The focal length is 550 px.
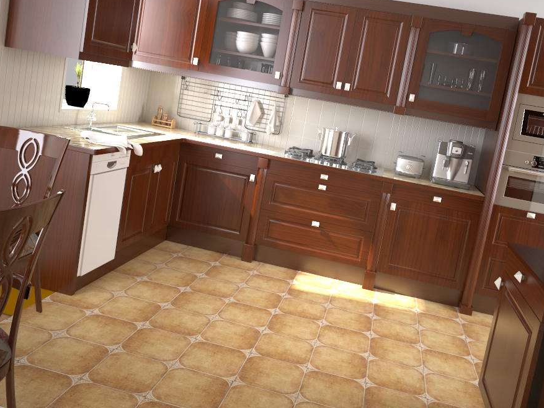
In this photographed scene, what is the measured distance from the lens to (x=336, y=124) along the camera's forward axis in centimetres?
439

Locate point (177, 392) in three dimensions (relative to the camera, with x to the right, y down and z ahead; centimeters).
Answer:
(-38, 76, 232)

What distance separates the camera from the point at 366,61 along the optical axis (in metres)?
3.81

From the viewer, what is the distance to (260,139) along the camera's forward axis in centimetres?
455

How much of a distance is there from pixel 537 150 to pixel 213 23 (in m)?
2.45

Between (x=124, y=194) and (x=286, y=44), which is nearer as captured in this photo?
(x=124, y=194)

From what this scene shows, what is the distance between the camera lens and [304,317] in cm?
327

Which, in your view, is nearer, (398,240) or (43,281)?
(43,281)

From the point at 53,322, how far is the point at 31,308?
0.18m

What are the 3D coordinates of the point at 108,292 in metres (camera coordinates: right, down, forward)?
(-0.92, 0.49, 3.17)

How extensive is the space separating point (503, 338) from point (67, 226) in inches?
86.5

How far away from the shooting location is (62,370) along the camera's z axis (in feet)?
7.69

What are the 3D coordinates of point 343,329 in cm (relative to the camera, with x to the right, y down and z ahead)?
(41, 71, 319)

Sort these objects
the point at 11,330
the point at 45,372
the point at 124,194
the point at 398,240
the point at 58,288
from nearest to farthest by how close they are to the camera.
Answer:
the point at 11,330 < the point at 45,372 < the point at 58,288 < the point at 124,194 < the point at 398,240

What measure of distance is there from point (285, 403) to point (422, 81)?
240 cm

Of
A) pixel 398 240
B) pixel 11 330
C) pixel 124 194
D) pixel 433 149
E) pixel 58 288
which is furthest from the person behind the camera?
pixel 433 149

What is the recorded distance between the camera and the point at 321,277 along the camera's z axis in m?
4.02

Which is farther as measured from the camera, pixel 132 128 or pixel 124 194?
pixel 132 128

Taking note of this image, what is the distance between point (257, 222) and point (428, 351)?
5.02 feet

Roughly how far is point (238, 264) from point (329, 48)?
169 centimetres

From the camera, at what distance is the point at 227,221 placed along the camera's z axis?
4.11 m

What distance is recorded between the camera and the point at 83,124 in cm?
383

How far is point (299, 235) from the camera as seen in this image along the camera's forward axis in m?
4.01
